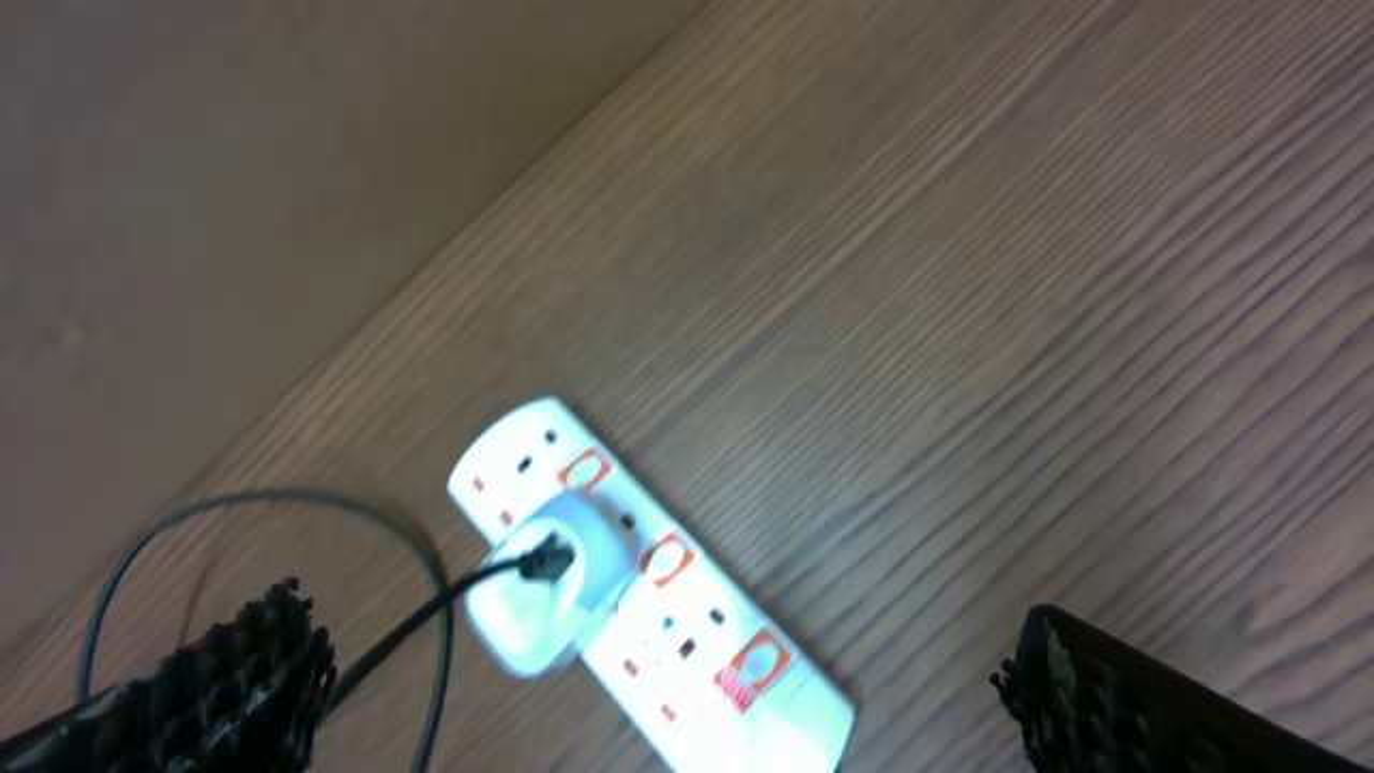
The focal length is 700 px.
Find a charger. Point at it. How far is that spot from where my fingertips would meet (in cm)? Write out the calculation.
Where the fingertips would meet: at (679, 639), depth: about 9.5 cm
Charger: at (537, 619), depth: about 26.8 cm
Forward = object depth - fingertip depth = 26.8 - 9.5 = 17.3 cm
Right of the fingertips: about -5.5 cm
Down from the fingertips: about 5.6 cm
Straight-line distance = sqrt(forward^2 + right^2 + down^2) = sqrt(17.3^2 + (-5.5)^2 + 5.6^2) = 19.0 cm
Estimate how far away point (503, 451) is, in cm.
32.8
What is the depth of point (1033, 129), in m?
0.323
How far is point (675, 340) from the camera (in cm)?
34.7
